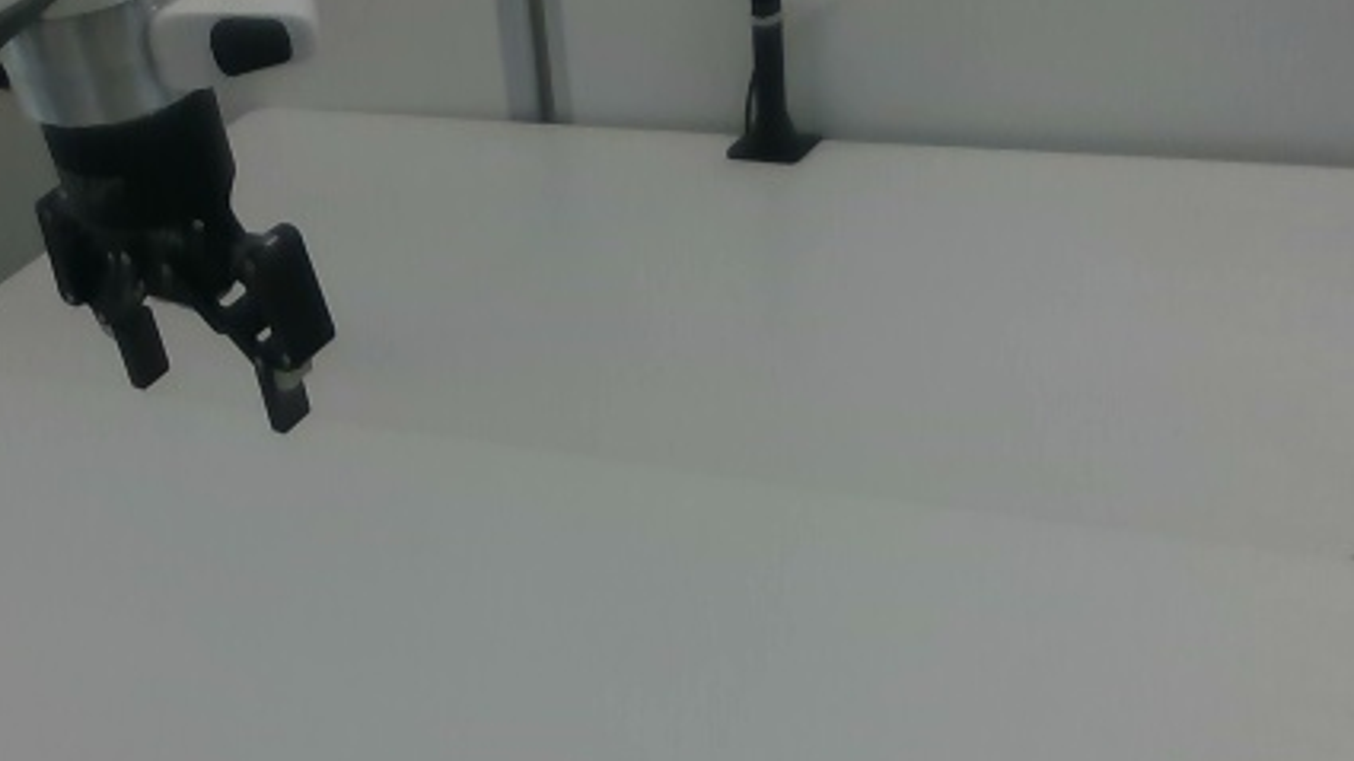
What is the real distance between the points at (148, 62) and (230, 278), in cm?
12.0
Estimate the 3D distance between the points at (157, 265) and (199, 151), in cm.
6.1
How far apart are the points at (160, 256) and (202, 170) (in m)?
0.056
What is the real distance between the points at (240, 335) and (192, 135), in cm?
9.5
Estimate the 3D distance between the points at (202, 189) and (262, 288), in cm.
4.9
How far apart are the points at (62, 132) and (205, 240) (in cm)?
7.5
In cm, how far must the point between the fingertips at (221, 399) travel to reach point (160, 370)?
4.4
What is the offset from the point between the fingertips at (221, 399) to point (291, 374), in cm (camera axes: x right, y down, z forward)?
3.9, -0.8, -4.6
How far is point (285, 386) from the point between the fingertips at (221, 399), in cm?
6.1
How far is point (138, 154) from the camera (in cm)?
80.9
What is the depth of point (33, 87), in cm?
78.9
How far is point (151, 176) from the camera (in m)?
0.816
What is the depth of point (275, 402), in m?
0.889
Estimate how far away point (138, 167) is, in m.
0.812
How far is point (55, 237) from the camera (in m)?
0.906
